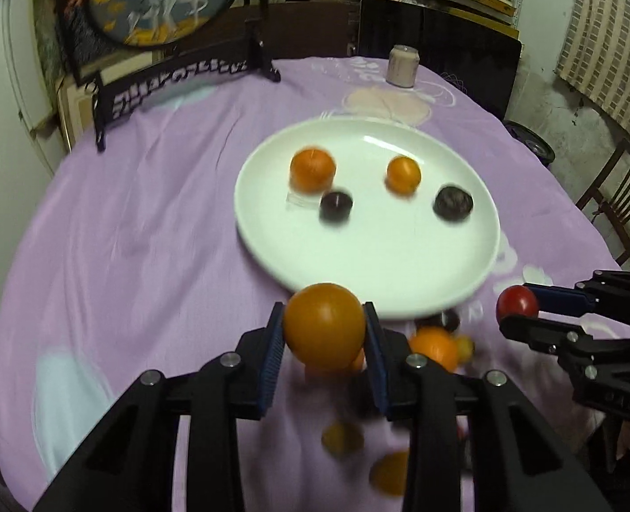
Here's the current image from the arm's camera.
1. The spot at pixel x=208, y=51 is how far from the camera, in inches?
15 in
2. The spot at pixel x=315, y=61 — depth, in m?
0.55 m
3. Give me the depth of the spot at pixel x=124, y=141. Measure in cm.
35 cm
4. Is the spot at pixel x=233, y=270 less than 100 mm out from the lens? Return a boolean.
False
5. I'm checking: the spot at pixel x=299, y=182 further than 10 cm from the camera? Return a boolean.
True
